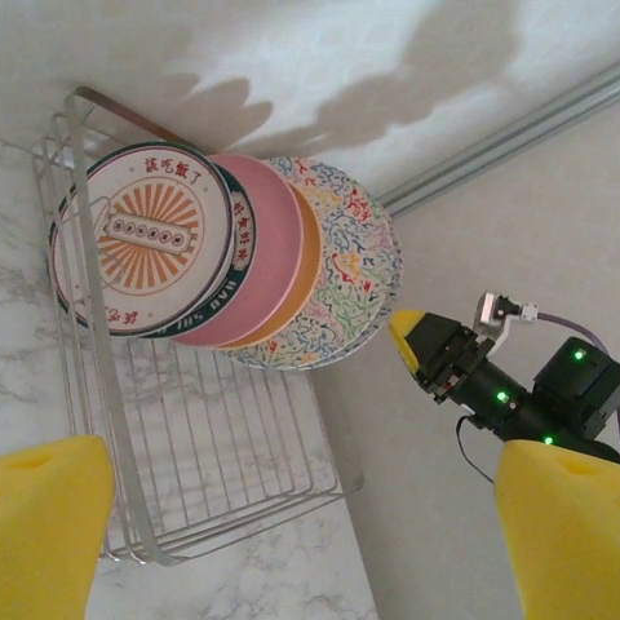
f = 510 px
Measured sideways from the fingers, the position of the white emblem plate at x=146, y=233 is 14.3 centimetres left.
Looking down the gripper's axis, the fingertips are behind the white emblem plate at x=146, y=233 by 35.4 centimetres.
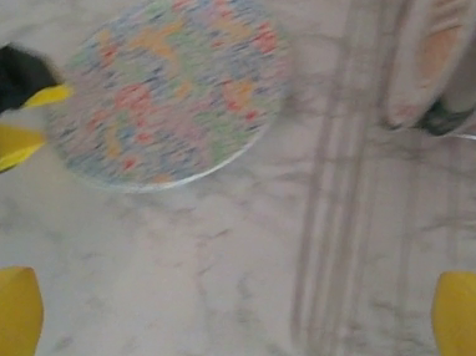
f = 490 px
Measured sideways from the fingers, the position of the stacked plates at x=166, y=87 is 7.4 centimetres left.
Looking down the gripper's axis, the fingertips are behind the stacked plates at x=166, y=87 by 39.7 centimetres.
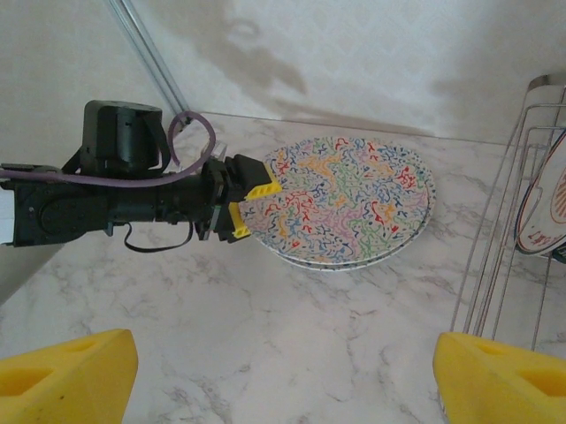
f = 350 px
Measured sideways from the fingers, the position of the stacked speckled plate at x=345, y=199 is 8.3 centimetres right.
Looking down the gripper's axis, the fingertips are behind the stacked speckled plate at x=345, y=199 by 38.6 centimetres.
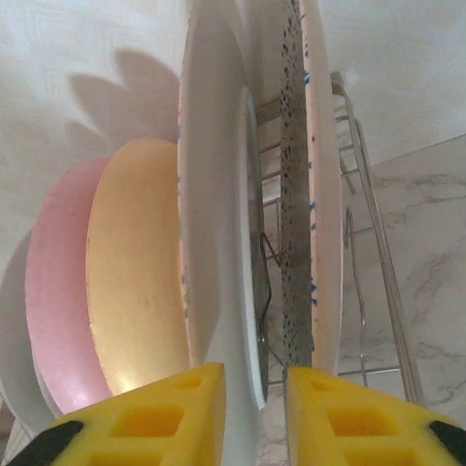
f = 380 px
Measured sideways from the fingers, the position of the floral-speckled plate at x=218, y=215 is 1.1 centimetres left.
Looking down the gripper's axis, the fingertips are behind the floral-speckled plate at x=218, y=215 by 3.2 centimetres.
